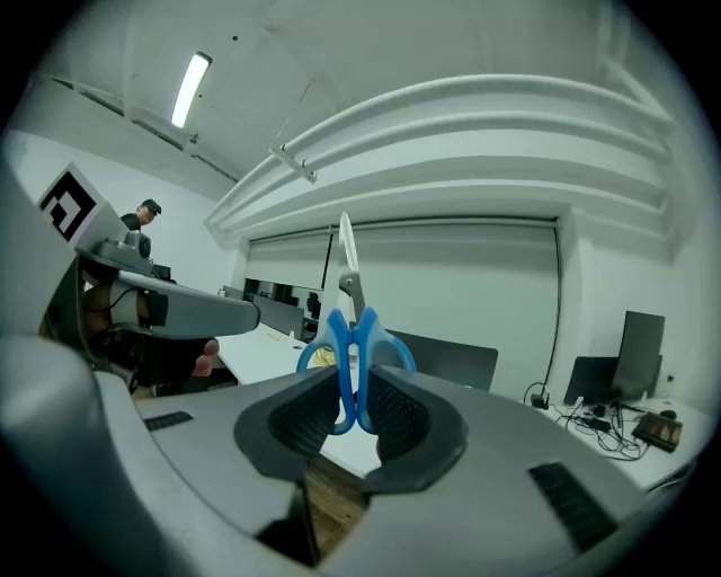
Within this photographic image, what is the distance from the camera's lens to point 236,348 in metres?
0.823

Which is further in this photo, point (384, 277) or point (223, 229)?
point (223, 229)

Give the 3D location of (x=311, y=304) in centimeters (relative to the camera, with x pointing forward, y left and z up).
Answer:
(197.7, 57.6, -23.5)

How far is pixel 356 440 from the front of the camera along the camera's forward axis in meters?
0.395

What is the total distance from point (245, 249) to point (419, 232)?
2725 millimetres

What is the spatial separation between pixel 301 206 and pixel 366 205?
0.871m

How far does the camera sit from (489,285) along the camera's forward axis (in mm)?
907

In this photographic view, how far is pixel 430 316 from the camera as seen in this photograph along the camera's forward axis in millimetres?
1069

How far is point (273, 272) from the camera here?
208.1cm

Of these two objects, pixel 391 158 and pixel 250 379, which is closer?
pixel 250 379

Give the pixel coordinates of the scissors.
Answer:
(353, 354)

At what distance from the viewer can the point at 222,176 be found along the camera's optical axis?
103.33 inches

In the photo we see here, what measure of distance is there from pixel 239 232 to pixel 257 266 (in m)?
0.820

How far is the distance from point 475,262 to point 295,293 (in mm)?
2061

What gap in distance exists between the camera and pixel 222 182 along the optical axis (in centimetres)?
264.7

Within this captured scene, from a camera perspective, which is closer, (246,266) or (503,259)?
(503,259)

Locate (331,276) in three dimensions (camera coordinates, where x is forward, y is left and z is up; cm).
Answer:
(156.3, 26.0, 7.9)

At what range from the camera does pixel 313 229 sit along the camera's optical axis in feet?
5.779
